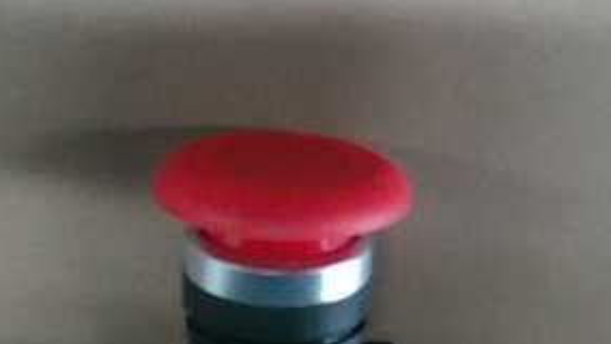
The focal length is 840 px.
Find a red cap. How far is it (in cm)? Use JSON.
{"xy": [276, 198], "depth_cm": 12.0}
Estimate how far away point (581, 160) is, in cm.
14.4
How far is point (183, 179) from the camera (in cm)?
12.4
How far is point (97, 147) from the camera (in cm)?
14.3
